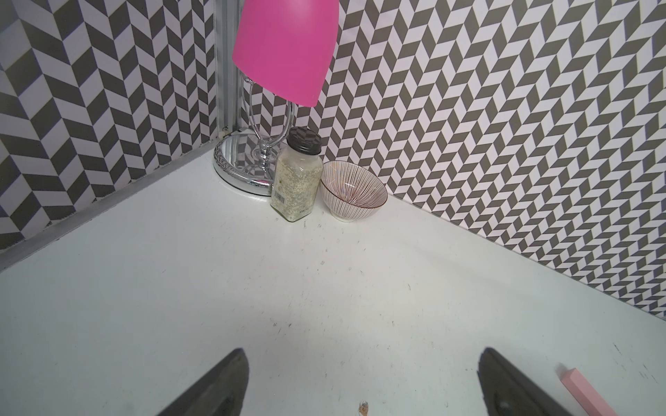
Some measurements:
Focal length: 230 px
Are both of these false from the camera's view: 'the pink bar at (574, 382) is right of the gripper' and 'the gripper is left of the pink bar'?
1: yes 2: no
=> 2: no
In a per-half count of items, which half's total, right or left, does the pink bar add to?
1: right 2: left
=> 1: right
